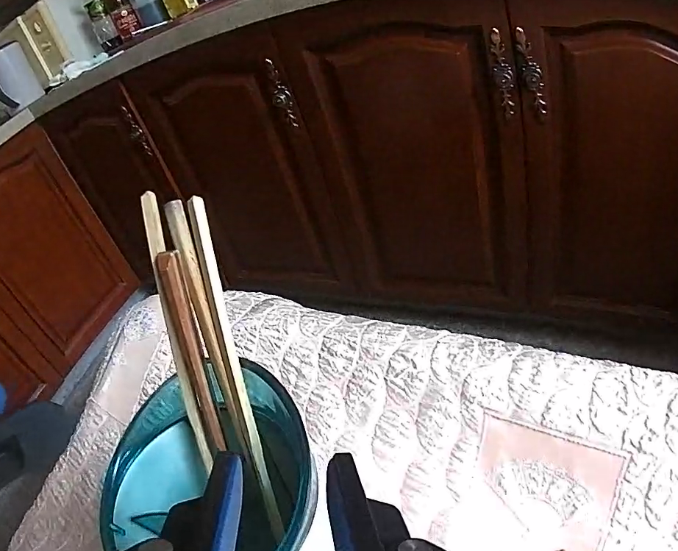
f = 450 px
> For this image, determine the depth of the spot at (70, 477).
Somewhere near 33.0 cm.
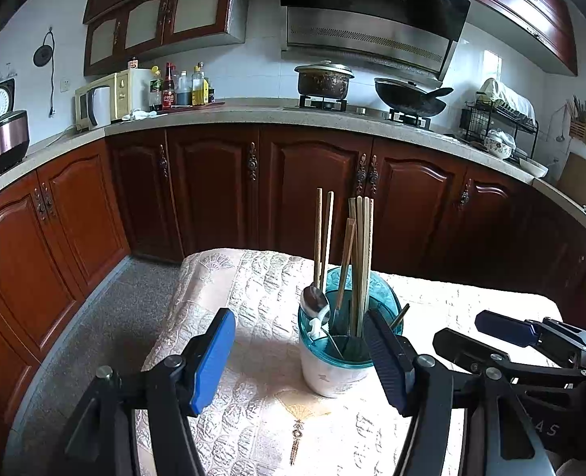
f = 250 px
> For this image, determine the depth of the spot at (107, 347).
Somewhere near 76.2 cm.
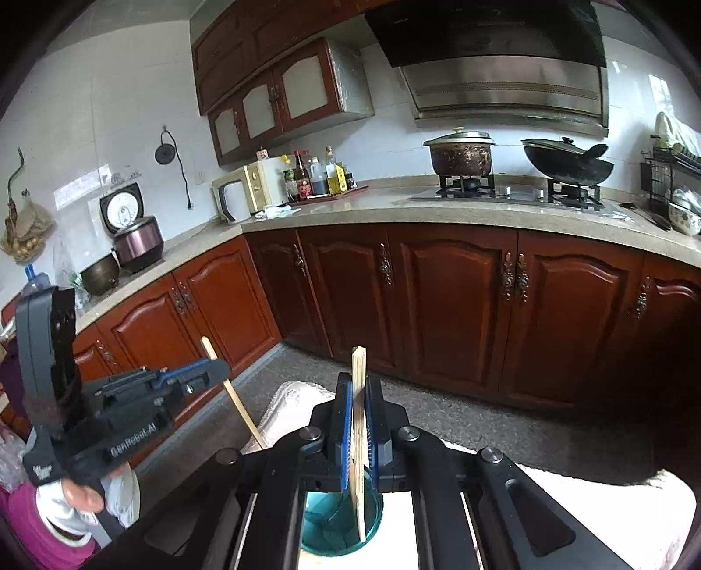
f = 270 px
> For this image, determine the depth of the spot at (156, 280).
Somewhere near 89.7 cm.
